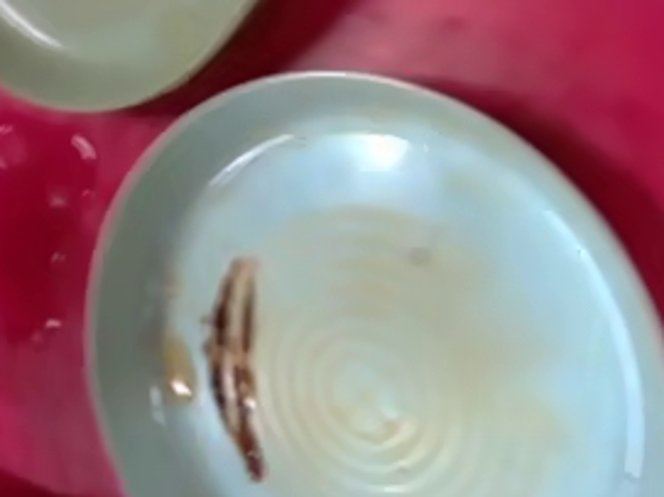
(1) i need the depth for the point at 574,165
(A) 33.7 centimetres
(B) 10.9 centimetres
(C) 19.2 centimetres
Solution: (C) 19.2 centimetres
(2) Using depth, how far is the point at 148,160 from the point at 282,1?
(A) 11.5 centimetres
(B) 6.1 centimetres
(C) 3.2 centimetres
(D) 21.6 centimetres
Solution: (B) 6.1 centimetres
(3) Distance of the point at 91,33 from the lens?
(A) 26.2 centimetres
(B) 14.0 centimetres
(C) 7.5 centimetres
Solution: (A) 26.2 centimetres
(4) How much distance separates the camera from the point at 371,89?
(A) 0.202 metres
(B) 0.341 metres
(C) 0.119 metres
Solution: (A) 0.202 metres
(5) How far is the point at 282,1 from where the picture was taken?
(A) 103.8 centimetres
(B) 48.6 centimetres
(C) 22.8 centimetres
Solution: (C) 22.8 centimetres
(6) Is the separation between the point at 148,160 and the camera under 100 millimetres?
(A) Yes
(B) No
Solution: (B) No
